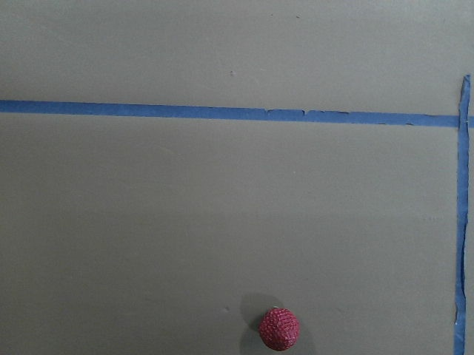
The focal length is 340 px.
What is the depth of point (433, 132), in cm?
28.5
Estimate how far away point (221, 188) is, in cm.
28.0
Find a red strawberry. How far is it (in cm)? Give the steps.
Position in the image: (278, 328)
Edges: (261, 320), (297, 338)
Span in the image = √((297 - 261)² + (338 - 320)²) = 40 px
Actual span ≈ 2.9 cm
Distance from the camera = focal length · actual span / span in the image = 340 · 2.9 / 40 = 24.6 cm
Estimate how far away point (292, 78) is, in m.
0.282
